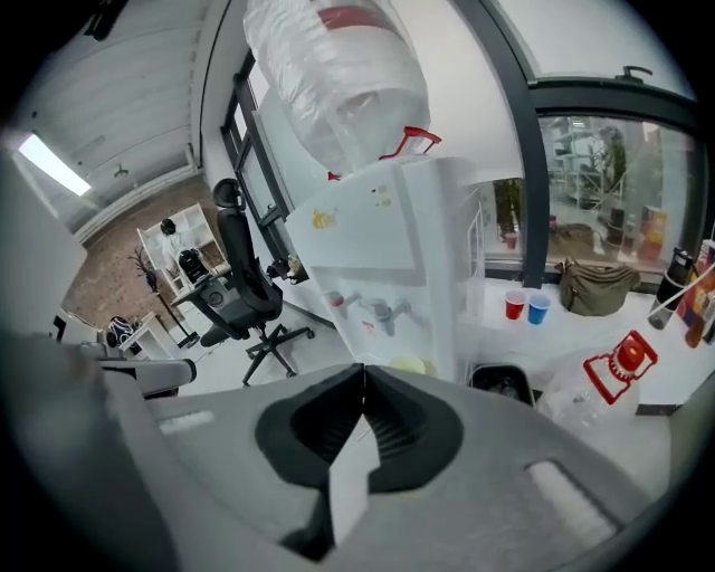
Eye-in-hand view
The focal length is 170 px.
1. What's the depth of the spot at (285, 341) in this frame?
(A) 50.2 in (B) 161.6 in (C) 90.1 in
(A) 50.2 in
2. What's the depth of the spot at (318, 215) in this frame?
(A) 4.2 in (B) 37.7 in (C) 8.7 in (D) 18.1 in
(C) 8.7 in
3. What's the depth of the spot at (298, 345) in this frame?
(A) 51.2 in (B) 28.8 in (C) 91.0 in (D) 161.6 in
(A) 51.2 in
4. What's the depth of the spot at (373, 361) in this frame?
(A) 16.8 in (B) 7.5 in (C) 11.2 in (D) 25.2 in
(A) 16.8 in
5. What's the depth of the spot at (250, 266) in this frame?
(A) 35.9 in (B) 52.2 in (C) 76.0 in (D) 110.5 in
(A) 35.9 in
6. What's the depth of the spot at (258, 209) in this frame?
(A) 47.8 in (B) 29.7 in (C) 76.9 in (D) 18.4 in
(C) 76.9 in
